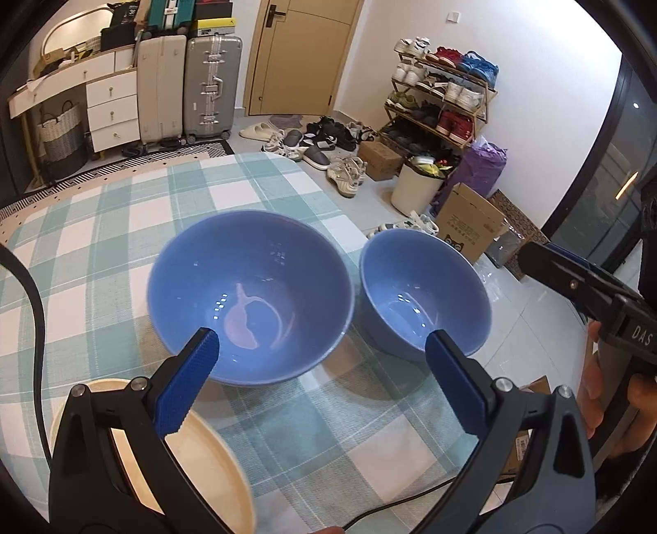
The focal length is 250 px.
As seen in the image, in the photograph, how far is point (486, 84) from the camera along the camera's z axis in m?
1.165

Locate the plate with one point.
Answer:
(197, 464)

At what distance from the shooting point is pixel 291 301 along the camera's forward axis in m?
0.315

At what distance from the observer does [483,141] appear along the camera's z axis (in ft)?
4.428

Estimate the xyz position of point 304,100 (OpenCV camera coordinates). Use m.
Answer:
(-0.210, -1.903, 2.629)

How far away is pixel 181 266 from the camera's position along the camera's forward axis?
251 mm

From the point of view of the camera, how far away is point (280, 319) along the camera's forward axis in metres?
0.310

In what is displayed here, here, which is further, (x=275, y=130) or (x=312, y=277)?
(x=275, y=130)

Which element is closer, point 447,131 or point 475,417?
point 475,417

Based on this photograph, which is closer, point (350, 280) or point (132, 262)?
point (350, 280)

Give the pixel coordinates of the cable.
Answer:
(37, 312)

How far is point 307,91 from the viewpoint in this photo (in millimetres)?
2551

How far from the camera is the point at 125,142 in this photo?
1413 mm

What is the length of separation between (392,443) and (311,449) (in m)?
0.104

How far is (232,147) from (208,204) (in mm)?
1643

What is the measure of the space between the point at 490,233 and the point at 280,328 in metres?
1.484

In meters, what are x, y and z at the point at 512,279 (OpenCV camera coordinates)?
(1.488, 0.173, 1.545)

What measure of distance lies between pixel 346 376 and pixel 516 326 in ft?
5.106

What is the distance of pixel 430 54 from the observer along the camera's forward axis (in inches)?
52.18
